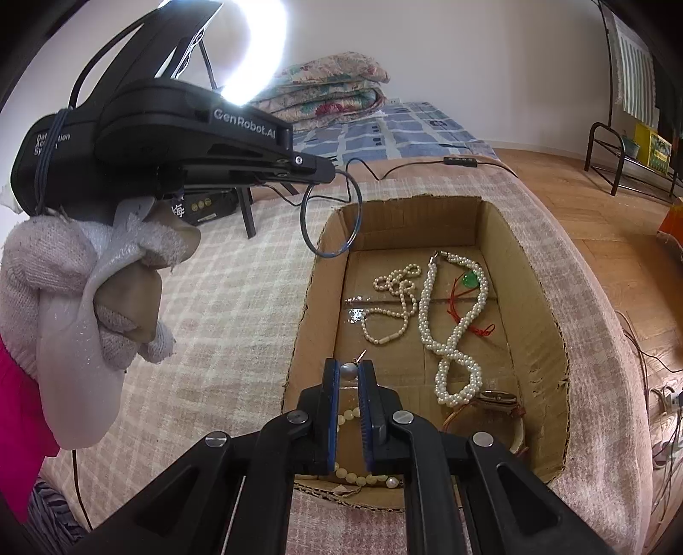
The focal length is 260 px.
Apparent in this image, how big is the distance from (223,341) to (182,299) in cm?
13.3

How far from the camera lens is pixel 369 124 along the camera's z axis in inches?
33.09

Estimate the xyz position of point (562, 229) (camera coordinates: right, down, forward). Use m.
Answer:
(0.336, -0.102, 0.289)

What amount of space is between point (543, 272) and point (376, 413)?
26.5cm

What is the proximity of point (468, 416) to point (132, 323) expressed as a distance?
0.667 ft

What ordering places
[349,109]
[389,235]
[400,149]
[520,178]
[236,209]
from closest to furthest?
[389,235] < [236,209] < [400,149] < [349,109] < [520,178]

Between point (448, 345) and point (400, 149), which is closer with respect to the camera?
point (448, 345)

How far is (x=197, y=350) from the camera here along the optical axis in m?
0.27

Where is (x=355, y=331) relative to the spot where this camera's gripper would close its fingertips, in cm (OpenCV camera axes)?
(1.0, -0.5, 10.7)

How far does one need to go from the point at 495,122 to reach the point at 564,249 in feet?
5.08

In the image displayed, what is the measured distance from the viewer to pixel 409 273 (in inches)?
10.21

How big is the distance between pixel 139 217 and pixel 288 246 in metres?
0.28

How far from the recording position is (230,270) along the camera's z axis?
13.89 inches

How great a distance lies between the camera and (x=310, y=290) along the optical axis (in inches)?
7.83

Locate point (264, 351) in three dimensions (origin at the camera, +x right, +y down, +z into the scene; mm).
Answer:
(-78, 55, 248)

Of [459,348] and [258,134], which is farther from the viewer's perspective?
[459,348]

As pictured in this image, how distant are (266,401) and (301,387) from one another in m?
0.07

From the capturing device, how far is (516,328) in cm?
18.5

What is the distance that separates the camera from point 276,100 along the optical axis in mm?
853

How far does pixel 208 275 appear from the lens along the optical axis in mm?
359

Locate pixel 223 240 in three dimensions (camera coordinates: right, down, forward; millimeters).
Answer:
(-213, -99, 424)

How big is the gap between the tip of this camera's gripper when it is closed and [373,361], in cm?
8.9

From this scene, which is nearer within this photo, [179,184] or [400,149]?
[179,184]

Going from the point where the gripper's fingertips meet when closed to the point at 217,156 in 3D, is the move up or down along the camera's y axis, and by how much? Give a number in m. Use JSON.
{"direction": "up", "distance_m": 0.090}

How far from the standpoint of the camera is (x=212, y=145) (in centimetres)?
7.3

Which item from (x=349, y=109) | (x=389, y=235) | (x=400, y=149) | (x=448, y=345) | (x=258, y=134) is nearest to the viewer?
(x=258, y=134)

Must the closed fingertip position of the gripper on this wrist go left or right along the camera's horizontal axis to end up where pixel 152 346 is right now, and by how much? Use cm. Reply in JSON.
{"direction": "left", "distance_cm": 8.5}
